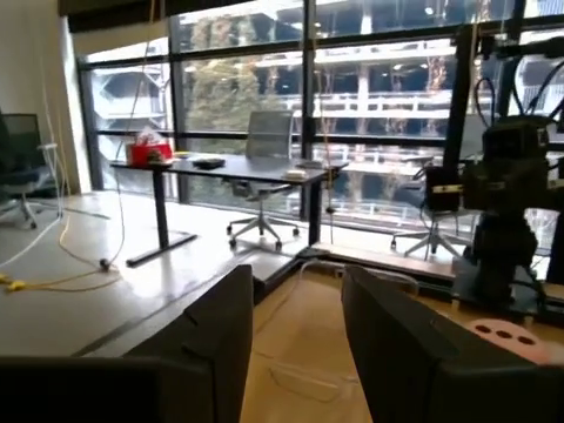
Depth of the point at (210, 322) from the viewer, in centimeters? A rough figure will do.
7 centimeters

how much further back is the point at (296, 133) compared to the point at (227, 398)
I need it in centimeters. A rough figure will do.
351 centimeters

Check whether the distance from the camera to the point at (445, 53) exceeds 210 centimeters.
yes

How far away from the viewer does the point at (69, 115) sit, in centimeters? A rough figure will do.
445 centimeters

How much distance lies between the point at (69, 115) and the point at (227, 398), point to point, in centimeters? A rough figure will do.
522 centimeters

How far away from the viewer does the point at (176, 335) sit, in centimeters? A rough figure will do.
6 centimeters

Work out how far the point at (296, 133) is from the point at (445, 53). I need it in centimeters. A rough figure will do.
136 centimeters

